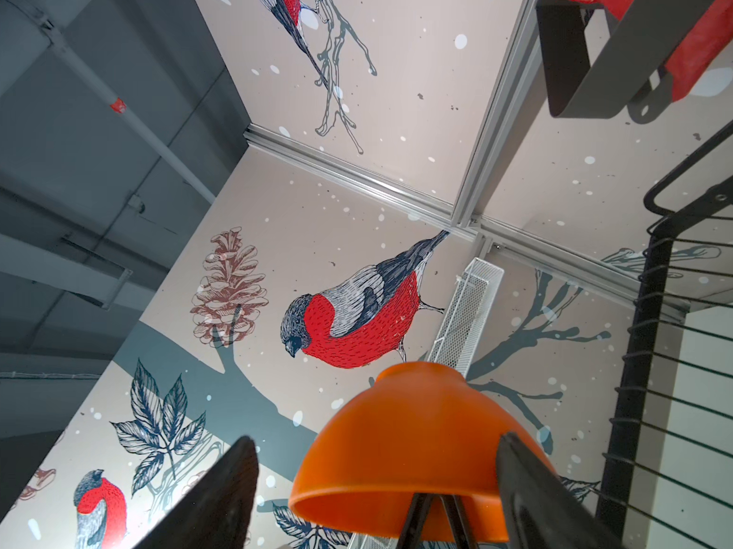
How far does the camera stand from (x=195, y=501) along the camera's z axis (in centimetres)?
7.1

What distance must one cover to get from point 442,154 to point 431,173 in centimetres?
5.5

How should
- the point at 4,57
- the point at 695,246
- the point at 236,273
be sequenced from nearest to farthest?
1. the point at 695,246
2. the point at 236,273
3. the point at 4,57

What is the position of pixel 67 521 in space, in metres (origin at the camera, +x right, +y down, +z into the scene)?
(-0.525, 0.406, 0.582)

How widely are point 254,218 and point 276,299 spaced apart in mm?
186

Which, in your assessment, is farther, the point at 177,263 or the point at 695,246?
the point at 177,263

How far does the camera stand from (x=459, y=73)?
0.410 metres

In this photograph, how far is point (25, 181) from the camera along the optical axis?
6.605 ft

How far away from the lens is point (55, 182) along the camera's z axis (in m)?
2.153

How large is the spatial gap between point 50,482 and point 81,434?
0.274ft

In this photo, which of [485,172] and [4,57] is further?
[4,57]

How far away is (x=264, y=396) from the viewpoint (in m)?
0.613

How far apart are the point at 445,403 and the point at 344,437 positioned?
0.133ft

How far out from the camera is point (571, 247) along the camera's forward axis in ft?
1.936

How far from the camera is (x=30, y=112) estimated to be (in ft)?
6.256

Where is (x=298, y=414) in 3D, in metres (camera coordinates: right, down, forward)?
(-0.125, 0.243, 0.598)

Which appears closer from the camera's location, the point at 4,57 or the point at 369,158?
the point at 369,158

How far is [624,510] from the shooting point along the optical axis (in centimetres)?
20.5

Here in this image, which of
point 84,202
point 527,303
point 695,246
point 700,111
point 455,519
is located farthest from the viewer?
point 84,202

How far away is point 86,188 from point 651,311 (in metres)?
3.103

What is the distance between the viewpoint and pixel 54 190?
2.162 m

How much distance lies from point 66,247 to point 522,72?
10.143ft

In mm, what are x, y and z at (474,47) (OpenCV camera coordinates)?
(131, -257, 374)
